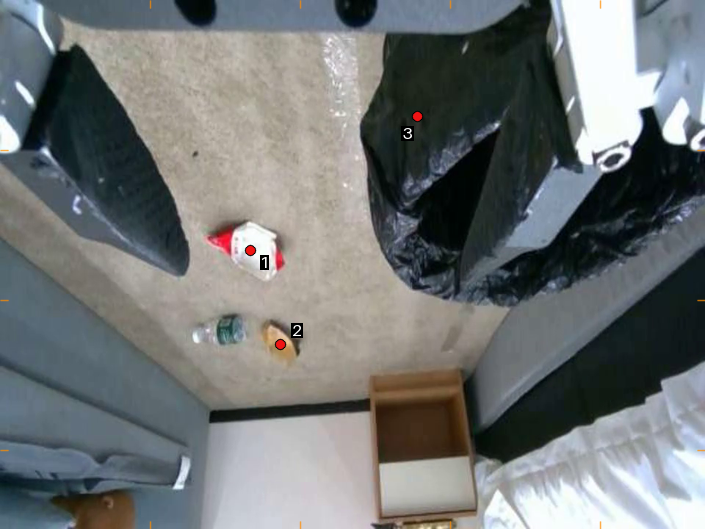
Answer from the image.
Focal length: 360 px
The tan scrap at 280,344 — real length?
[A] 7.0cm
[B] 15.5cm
B
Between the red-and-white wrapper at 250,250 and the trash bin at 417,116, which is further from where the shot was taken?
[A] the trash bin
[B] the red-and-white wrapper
B
